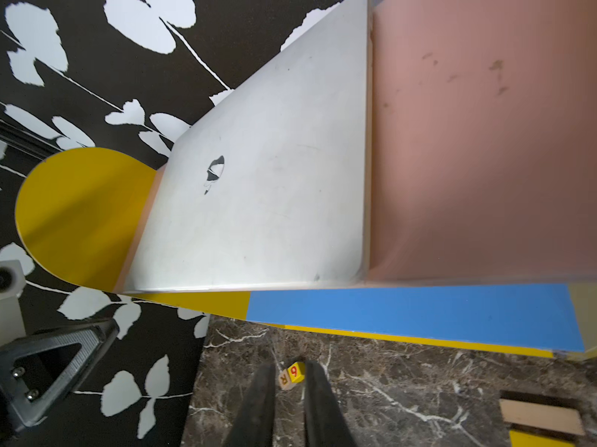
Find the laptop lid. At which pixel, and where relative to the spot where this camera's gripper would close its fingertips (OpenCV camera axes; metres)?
(261, 194), offset (-0.023, -0.073, 0.088)

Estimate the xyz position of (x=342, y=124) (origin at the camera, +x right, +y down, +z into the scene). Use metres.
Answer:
(0.026, -0.056, 0.155)

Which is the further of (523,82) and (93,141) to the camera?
(93,141)

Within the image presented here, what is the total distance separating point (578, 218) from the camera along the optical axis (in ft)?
0.288

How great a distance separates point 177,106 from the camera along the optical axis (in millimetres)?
445

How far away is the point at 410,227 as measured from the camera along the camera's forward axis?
0.391 feet

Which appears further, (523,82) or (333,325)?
(333,325)

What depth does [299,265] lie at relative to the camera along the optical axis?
0.446 ft

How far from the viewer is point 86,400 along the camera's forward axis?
58.7 cm

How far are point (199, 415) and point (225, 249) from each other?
0.760m

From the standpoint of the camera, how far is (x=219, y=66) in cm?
36.7

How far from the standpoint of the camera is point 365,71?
16.1 cm

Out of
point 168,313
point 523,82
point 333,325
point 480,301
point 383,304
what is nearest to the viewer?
point 523,82

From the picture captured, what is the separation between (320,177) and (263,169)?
59 mm

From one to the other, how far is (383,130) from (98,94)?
0.527m

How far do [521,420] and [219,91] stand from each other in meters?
0.620

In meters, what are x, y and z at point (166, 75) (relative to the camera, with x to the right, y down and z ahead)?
(-0.208, -0.217, 0.389)

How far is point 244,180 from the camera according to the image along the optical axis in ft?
0.672
